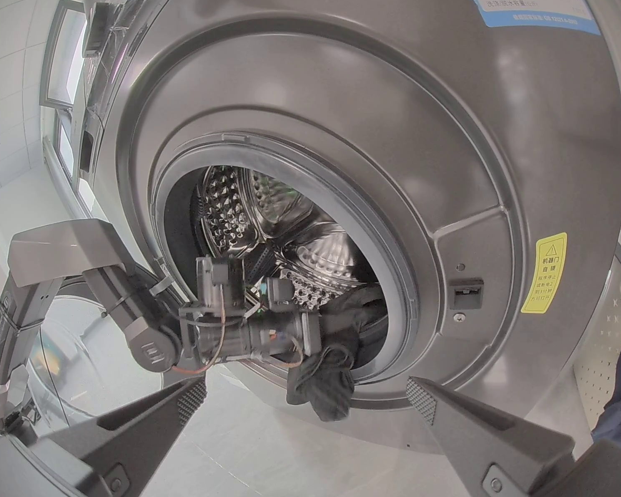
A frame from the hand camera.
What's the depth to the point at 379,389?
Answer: 9 inches.
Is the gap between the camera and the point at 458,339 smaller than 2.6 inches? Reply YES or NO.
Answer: NO.
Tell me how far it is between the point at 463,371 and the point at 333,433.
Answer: 18 inches.
